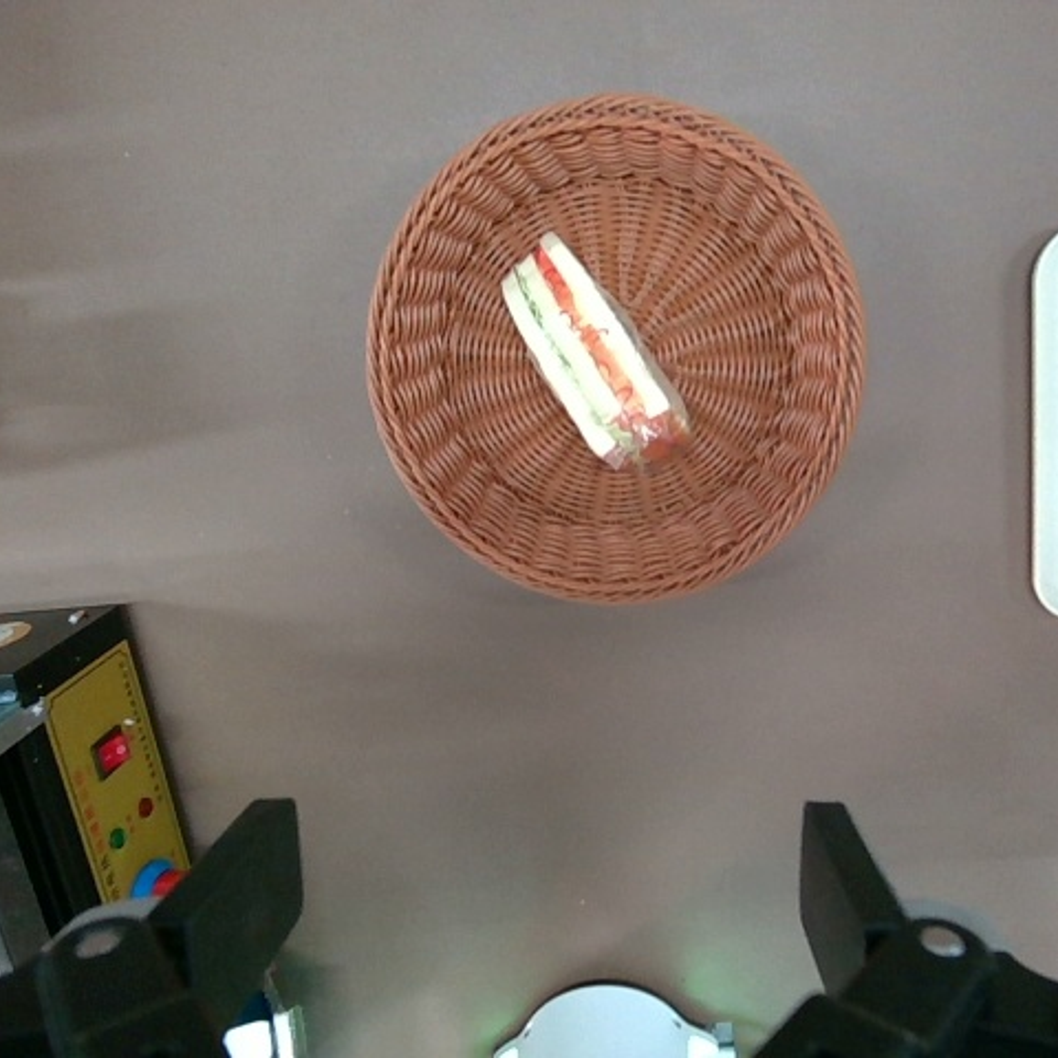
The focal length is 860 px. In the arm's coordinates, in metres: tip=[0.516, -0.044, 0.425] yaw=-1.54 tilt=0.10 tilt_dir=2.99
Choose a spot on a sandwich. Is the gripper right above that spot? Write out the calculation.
Sandwich: pixel (596, 353)
Spot straight below the gripper: (609, 453)
Error right in the image ~ -0.004 m
Error up in the image ~ 0.070 m
Image right, in the arm's axes = (cos(yaw), sin(yaw)) = (cos(-1.54), sin(-1.54)) = (0.031, -1.000)
Image up, in the arm's axes = (-sin(yaw), cos(yaw)) = (1.000, 0.031)
Move = error right * image right + error up * image up = -0.004 * (0.031, -1.000) + 0.070 * (1.000, 0.031) = (0.070, 0.006) m
New position = tip + move = (0.516, -0.044) + (0.070, 0.006) = (0.586, -0.038) m
Length of the move = sqrt(0.070**2 + 0.006**2) = 0.070 m
Lined up (within 0.02 m)? 0.070 >= 0.02, so no
